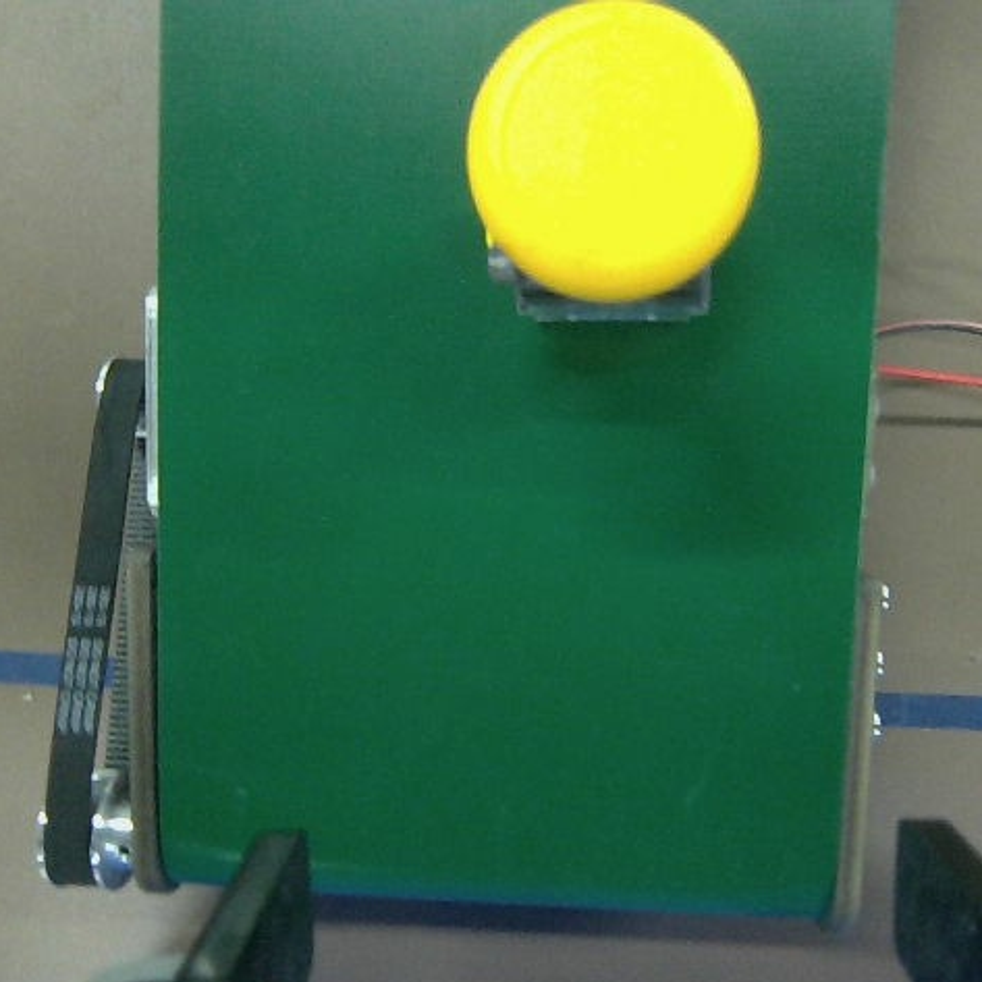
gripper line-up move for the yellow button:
right 0.2 cm, up 11.3 cm
